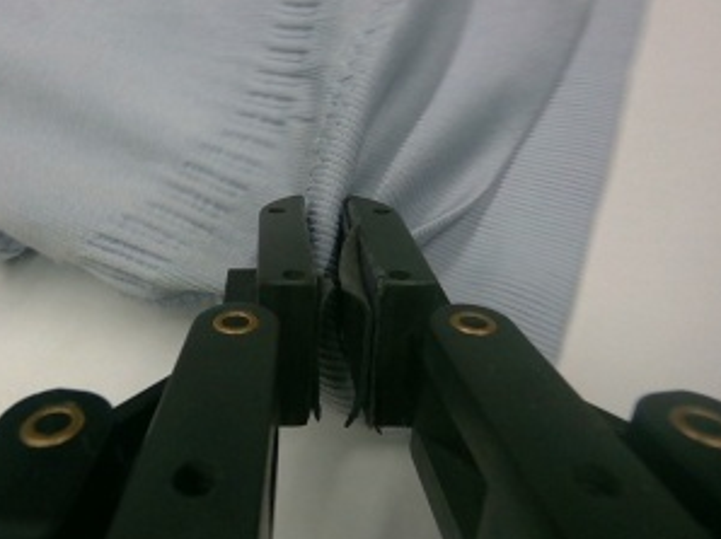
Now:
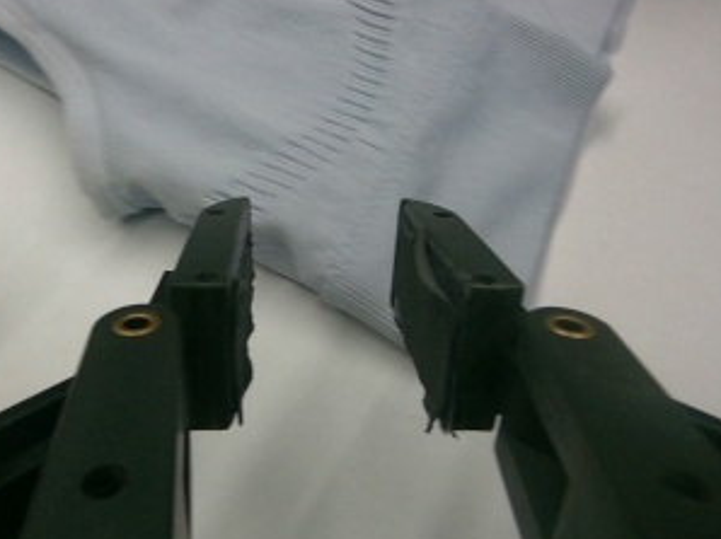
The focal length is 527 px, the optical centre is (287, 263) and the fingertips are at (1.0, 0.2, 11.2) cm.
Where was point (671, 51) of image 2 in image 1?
out of view
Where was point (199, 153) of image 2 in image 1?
[74, 172]
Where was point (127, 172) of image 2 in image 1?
out of view
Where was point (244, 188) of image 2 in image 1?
[137, 227]
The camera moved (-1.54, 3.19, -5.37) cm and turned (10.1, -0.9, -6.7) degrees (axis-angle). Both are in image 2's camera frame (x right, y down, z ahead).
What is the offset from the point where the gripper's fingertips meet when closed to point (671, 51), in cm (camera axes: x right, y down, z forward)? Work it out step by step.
Match in image 1: out of view, so can't triangulate
Estimated depth ~ 23.6 cm
Right of the camera ~ 17.4 cm
Down from the camera ~ -9.6 cm
Offset = (right, down, depth) - fingertips = (17.4, -9.6, 23.6) - (1.0, 0.2, 11.2) = (16.4, -9.8, 12.4) cm
Between the fingers? no
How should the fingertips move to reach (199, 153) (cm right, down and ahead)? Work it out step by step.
Match in image 1: (74, 172)
Lens distortion: small
Corrected for the turn = (74, 172) rotated by (-10.1, 0.9, 6.7) degrees = (94, 243)
Shift in x = 94 - 199 = -105 px
Pixels from centre = 94 - 287 = -193 px
Depth = (focal length * move right - pixels from centre * move ahead) / shift = (527 * (-1.54) - (-193) * (-5.37)) / (-105) = (-811.58 - 1036.41) / (-105) = -1847.99 / (-105) = 17.6 cm
Right of the camera = (x - centre x) * depth / focal length = (199 - 287) * 17.6 / 527 = -2.9 cm
Down from the camera = (y - centre y) * depth / focal length = (153 - 263) * 17.6 / 527 = -3.7 cm
Offset = (right, down, depth) - fingertips = (-2.9, -3.7, 17.6) - (1.0, 0.2, 11.2) = (-3.9, -3.9, 6.4) cm
Between the fingers? no
